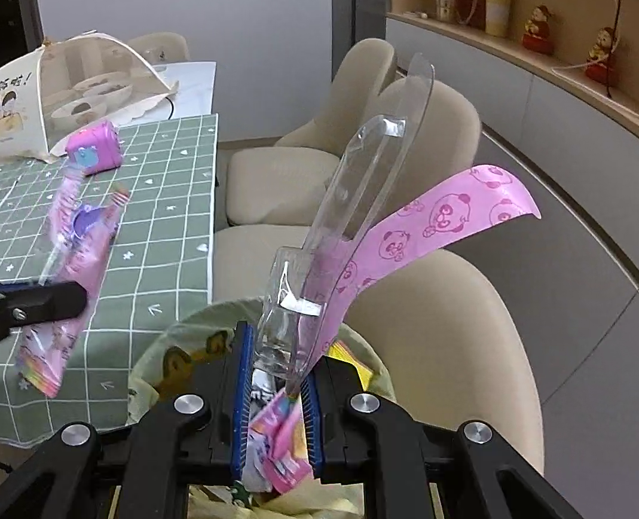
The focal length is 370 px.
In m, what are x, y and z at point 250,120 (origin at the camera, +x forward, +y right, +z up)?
(2.249, -0.433, 0.902)

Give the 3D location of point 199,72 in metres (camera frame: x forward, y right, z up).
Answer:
(1.112, -0.400, 0.647)

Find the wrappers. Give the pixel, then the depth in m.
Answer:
[75,252], 0.152 m

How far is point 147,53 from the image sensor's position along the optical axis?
133.0 centimetres

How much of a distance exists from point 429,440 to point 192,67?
1412mm

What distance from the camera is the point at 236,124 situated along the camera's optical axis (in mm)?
2243

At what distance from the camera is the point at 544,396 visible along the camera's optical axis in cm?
67.8

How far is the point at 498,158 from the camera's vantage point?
0.784m

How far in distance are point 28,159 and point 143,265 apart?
0.555m

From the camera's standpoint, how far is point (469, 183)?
0.270 feet

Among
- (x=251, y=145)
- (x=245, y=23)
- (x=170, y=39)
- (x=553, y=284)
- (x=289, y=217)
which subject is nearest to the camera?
(x=553, y=284)

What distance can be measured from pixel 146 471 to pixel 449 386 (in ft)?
0.731

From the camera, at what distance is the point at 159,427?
0.221ft

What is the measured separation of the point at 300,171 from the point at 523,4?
3.143ft

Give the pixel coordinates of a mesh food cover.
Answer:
(63, 103)

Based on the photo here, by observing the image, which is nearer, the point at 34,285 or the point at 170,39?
the point at 34,285

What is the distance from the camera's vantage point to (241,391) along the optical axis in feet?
0.284

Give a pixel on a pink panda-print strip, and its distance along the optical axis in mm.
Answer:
[440, 216], 85 mm

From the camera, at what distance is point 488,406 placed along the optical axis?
19.8cm

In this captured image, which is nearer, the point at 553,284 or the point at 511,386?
the point at 511,386
